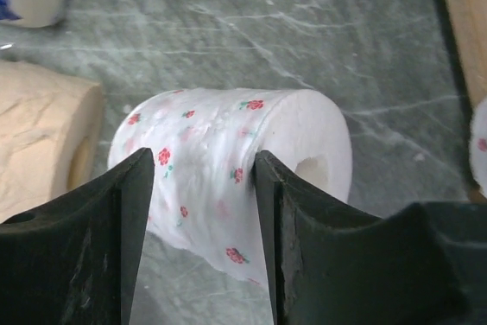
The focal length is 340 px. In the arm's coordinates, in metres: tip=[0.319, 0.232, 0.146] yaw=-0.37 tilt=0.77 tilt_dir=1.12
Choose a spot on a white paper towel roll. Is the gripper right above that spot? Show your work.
White paper towel roll: at (204, 134)
Going straight down, the gripper lands at: (208, 146)
Offset right in the image ≈ -0.001 m
Offset up in the image ≈ 0.005 m
Image right, in the arm's axes = (cos(yaw), sin(yaw)) = (cos(-0.37), sin(-0.37)) = (0.932, -0.362)
Image up, in the arm's axes = (-sin(yaw), cos(yaw)) = (0.362, 0.932)
Move = offset right · image right + offset up · image up = -0.001 · (0.932, -0.362) + 0.005 · (0.362, 0.932) = (0.001, 0.005) m
New position = tip + move = (0.319, 0.232) + (0.001, 0.005) = (0.320, 0.237) m
Length of the move = √(0.001² + 0.005²) = 0.005 m
Lined up (within 0.02 m)? 0.005 < 0.02, so yes
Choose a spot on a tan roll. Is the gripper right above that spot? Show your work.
Tan roll: at (17, 125)
Going straight down, the gripper lands at: (208, 146)
Offset right in the image ≈ -0.100 m
Offset up in the image ≈ 0.007 m
Image right, in the arm's axes = (cos(yaw), sin(yaw)) = (cos(-0.37), sin(-0.37)) = (0.932, -0.362)
Image up, in the arm's axes = (-sin(yaw), cos(yaw)) = (0.362, 0.932)
Move = offset right · image right + offset up · image up = -0.100 · (0.932, -0.362) + 0.007 · (0.362, 0.932) = (-0.091, 0.043) m
New position = tip + move = (0.319, 0.232) + (-0.091, 0.043) = (0.228, 0.275) m
Length of the move = √((-0.091)² + 0.043²) = 0.101 m
Lined up (within 0.02 m)? 0.101 ≥ 0.02, so no
